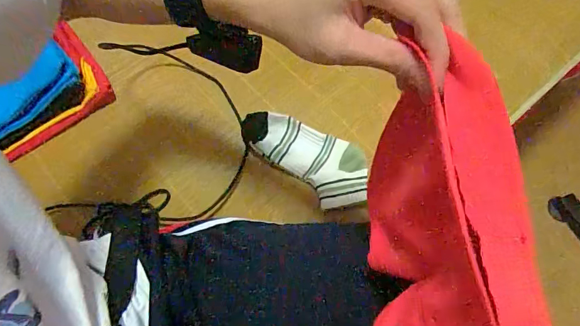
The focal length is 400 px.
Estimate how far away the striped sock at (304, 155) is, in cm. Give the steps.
Edges: (254, 112), (364, 203)
True size ≈ 21.4 cm
Apparent size = √((364 − 254)² + (203 − 112)²) = 143 px
Distance = focal length × true size ÷ apparent size = 400 × 21.4 ÷ 143 = 59.9 cm
